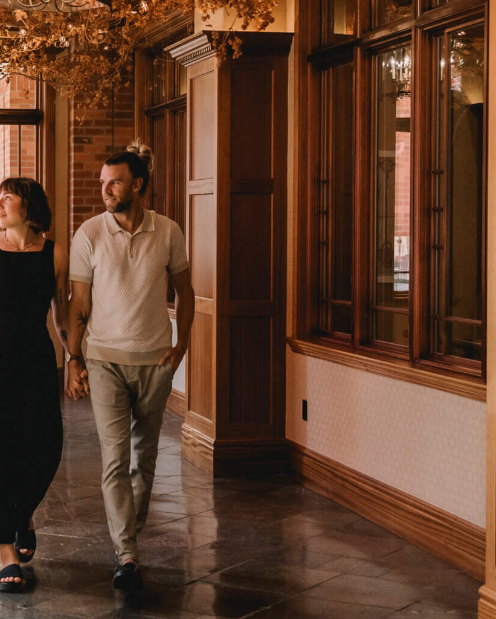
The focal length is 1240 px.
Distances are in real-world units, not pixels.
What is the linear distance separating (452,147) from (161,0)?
180 cm

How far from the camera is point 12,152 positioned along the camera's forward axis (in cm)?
1138

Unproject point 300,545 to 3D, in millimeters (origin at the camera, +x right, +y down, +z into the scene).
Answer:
(222, 1016, 5575)

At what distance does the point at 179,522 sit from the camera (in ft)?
19.6

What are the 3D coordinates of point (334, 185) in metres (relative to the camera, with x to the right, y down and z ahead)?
(0.48, -0.69, 6.88)

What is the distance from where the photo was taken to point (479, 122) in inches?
210

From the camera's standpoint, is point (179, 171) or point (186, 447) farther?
point (179, 171)

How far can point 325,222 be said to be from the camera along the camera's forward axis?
23.1 ft

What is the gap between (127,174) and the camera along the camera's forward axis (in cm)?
472

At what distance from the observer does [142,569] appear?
5.11m

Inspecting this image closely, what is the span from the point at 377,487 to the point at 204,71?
8.73 feet

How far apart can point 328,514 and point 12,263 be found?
2.32 meters

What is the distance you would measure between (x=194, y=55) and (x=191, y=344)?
179 centimetres

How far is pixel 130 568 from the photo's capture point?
4697 millimetres

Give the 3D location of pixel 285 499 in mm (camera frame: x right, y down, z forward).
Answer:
(186, 965, 6569)

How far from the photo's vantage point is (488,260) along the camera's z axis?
14.3 feet

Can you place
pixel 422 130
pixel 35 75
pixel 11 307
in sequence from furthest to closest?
pixel 35 75, pixel 422 130, pixel 11 307

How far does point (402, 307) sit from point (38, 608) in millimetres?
2432

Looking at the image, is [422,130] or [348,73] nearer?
[422,130]

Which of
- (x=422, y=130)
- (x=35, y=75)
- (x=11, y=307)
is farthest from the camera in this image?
(x=35, y=75)

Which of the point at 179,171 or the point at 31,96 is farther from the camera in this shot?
the point at 31,96

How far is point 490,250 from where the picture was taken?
4336mm

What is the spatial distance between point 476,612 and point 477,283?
1.39m
